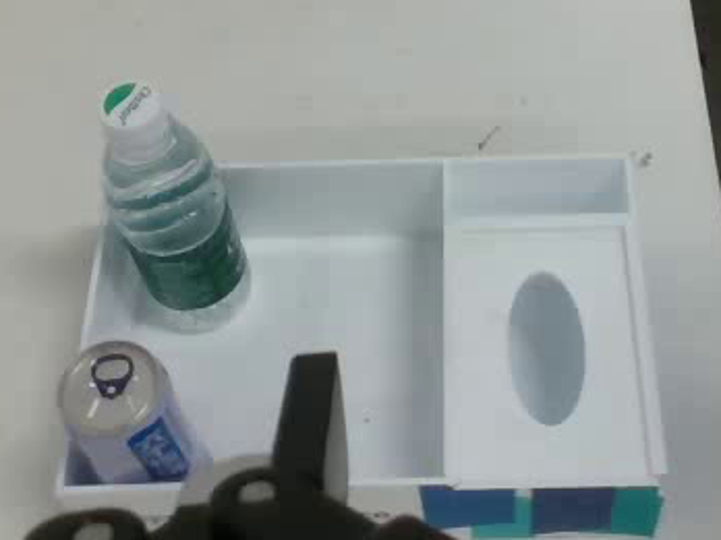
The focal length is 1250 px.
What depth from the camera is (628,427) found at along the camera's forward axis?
616 mm

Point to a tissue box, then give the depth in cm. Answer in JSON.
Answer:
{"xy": [545, 350], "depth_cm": 64.3}

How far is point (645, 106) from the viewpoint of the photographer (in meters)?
0.810

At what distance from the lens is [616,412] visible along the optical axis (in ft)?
2.036

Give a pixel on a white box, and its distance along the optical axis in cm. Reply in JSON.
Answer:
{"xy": [371, 193], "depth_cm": 72.5}

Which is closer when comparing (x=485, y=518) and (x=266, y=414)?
(x=485, y=518)

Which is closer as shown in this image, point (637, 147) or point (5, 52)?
point (637, 147)

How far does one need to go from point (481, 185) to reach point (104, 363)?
24.1 cm

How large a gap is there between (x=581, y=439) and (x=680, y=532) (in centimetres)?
9.4

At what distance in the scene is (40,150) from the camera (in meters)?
0.830

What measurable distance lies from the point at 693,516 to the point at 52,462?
1.153 ft

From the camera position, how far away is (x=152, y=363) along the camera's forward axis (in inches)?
23.25

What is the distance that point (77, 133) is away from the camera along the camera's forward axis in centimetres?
83.4

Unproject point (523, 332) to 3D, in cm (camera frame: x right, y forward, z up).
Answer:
(8.5, 64.9, -3.2)

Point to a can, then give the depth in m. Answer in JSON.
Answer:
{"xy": [129, 418], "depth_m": 0.578}

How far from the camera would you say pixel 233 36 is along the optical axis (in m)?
0.868

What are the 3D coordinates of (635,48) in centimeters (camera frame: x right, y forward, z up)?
(18.6, 83.7, 15.0)

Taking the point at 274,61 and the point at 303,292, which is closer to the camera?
the point at 303,292

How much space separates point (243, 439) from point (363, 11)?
32.9 cm

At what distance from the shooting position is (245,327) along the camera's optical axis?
74.2cm
